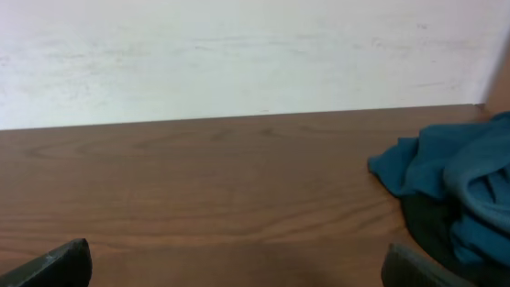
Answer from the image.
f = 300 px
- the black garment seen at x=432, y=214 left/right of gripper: Right
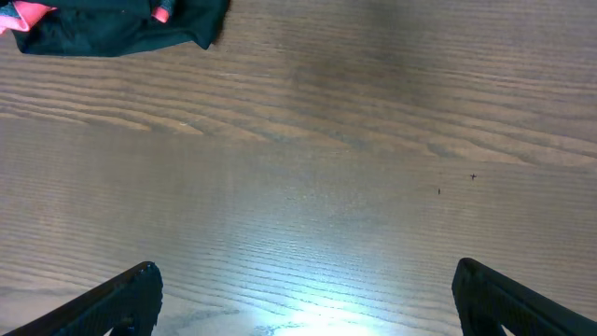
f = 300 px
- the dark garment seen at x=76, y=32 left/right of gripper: Left
